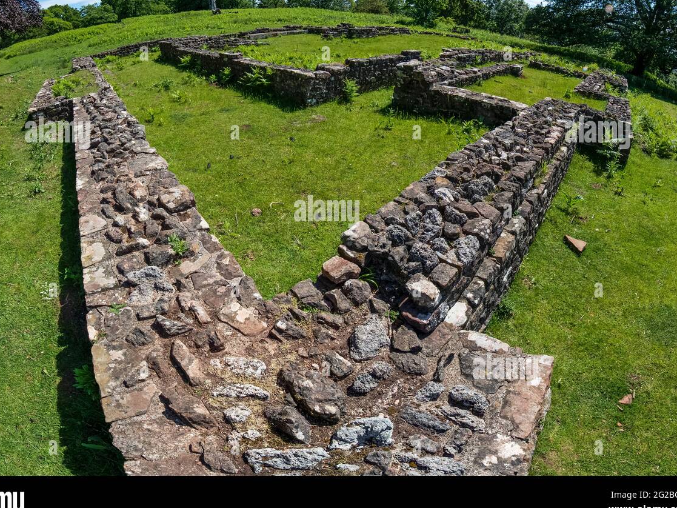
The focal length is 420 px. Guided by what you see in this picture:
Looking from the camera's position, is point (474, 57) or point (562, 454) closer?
point (562, 454)

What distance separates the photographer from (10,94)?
16552mm

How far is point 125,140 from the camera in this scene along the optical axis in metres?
8.66

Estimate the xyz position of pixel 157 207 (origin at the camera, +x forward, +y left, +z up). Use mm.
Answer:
(6359, 2787, 726)

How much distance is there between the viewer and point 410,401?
3974 mm

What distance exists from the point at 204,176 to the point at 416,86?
7834 mm

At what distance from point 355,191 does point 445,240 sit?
3.94m

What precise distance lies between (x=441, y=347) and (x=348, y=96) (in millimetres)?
11917

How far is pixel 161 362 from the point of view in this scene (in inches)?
155

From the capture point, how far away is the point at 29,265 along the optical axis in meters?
7.02

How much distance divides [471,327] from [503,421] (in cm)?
191

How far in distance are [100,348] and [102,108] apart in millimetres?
9463

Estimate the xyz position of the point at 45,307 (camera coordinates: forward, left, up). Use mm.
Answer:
(6185, 4385, -788)

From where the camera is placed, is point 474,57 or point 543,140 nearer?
point 543,140

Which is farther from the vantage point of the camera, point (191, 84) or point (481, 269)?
point (191, 84)

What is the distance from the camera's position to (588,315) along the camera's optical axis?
6.87 metres

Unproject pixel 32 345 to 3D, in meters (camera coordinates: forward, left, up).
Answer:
(5.61, 4.14, -1.24)

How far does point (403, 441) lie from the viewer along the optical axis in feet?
11.7

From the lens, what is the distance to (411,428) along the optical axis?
12.1 ft

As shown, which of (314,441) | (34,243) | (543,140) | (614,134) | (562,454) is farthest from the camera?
(614,134)

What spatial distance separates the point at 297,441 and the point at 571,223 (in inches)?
310

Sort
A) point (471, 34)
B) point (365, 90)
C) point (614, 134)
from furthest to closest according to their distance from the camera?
point (471, 34) > point (365, 90) > point (614, 134)

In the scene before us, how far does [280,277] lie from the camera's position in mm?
6590
